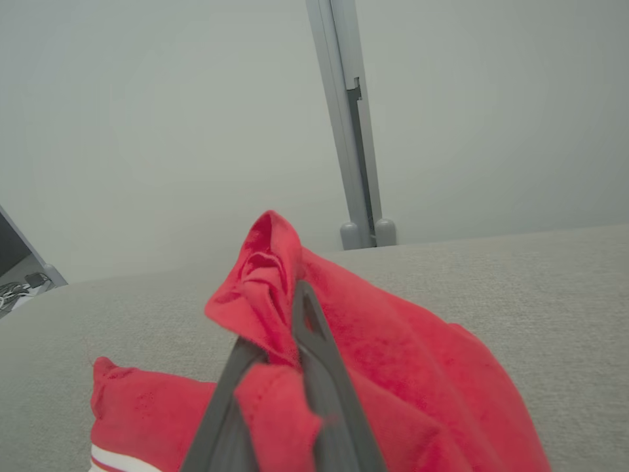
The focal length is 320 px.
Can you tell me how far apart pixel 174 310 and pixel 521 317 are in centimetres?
31.5

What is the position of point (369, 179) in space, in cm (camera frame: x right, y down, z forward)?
(10.1, -10.5, 63.9)

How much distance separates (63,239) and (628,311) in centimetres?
113.1

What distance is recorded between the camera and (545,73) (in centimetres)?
51.2

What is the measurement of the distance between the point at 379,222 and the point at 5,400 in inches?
24.29

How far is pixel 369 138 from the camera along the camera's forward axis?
1.968 ft

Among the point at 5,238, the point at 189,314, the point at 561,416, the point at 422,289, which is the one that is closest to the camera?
the point at 561,416

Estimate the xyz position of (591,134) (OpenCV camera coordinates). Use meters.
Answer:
(0.423, -0.155, 0.540)

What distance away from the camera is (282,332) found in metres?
0.08

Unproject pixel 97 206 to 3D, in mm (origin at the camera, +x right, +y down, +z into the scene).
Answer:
(-551, -76, 782)

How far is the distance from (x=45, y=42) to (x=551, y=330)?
2.923 feet

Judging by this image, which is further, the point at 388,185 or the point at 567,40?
the point at 388,185

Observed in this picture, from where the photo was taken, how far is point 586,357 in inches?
7.77

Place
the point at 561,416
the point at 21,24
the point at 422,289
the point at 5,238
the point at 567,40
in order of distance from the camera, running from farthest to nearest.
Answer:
the point at 5,238
the point at 21,24
the point at 567,40
the point at 422,289
the point at 561,416

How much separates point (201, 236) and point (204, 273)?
0.39 m

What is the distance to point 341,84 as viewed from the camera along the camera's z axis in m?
0.57

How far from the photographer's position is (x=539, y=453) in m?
0.15

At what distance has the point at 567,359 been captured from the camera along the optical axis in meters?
0.20

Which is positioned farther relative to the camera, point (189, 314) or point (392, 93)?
point (392, 93)

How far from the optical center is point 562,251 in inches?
11.72

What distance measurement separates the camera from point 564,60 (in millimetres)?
500

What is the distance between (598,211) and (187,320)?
0.69 meters

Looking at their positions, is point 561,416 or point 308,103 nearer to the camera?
point 561,416
